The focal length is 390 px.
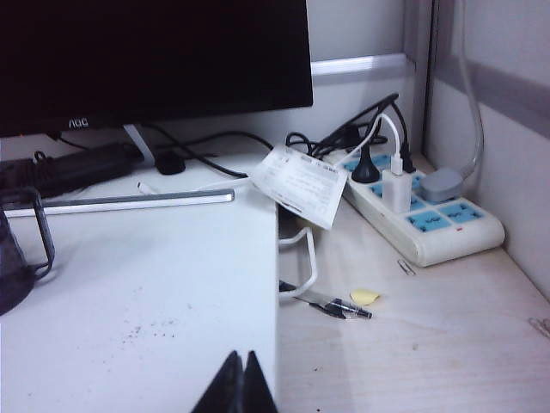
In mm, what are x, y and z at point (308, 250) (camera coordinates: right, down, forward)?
(32, 51, 436)

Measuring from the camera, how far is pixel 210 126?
616 millimetres

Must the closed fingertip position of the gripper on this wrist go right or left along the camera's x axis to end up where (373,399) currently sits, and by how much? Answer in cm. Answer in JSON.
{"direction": "right", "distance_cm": 7.4}

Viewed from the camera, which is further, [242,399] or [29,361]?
[29,361]

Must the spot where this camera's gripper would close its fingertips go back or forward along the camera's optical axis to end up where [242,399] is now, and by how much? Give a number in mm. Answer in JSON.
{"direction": "back", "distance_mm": 18}

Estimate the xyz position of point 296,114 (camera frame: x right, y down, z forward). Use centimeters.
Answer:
(2.6, -14.6, 62.4)

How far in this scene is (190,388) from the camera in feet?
0.750

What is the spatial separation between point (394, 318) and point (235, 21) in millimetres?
327

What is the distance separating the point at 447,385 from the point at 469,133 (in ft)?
1.007

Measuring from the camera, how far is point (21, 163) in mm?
557

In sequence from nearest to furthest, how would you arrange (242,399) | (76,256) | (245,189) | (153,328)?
(242,399) → (153,328) → (76,256) → (245,189)

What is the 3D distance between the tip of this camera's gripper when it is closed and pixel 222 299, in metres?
0.206

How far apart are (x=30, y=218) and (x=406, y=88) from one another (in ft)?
1.789

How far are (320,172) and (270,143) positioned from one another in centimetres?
16.9

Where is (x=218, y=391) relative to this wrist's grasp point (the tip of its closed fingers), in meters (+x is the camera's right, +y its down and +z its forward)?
(-0.004, 0.001, -0.016)

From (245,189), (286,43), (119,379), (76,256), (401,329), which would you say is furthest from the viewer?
(245,189)

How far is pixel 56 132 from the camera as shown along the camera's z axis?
46.1cm

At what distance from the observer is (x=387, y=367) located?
296 millimetres

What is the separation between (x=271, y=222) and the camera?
392 millimetres

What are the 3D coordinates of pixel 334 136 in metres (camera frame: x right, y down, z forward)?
(0.088, -0.110, 0.627)

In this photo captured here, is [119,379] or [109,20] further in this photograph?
[109,20]

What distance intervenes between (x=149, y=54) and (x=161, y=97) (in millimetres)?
46

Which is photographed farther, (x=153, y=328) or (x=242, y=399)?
(x=153, y=328)

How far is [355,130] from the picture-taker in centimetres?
62.3

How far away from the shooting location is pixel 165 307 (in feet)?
0.963

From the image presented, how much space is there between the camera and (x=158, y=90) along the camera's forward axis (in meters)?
0.436

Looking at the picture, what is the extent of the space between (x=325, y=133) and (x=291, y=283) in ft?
1.063
